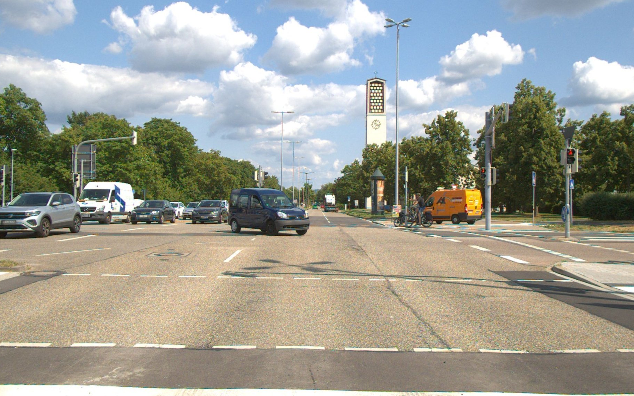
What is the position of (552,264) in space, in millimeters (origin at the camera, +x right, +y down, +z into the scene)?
(5271, 1415, 12552)

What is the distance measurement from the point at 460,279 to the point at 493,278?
2.10 ft

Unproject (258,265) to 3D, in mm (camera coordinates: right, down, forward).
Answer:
(-1260, 1379, 12053)

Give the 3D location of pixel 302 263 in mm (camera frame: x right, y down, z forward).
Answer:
(-328, 1386, 12527)

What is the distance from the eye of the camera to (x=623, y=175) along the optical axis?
170 ft

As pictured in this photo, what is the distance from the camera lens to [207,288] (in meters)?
8.98

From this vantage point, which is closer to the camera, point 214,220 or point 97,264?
point 97,264

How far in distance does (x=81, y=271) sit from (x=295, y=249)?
6.29 meters

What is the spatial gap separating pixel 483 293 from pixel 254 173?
89.6 feet

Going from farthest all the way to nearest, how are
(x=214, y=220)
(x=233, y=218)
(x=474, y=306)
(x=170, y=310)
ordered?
(x=214, y=220)
(x=233, y=218)
(x=474, y=306)
(x=170, y=310)

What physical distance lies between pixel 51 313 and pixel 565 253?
12.7 m

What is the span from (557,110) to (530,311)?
54.8m

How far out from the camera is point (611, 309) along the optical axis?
7.63 m

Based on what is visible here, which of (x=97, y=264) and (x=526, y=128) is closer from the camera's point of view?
(x=97, y=264)

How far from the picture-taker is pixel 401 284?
9.68 meters

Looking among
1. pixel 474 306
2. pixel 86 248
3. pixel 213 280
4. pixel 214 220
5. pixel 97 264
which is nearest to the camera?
pixel 474 306

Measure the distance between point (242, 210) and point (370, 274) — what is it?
12205mm

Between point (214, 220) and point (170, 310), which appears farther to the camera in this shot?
point (214, 220)

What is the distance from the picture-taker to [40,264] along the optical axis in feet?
38.9

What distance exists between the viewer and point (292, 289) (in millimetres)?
9104

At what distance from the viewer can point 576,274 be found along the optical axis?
1074cm

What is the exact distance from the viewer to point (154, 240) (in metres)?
18.4

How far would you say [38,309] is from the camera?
728 centimetres
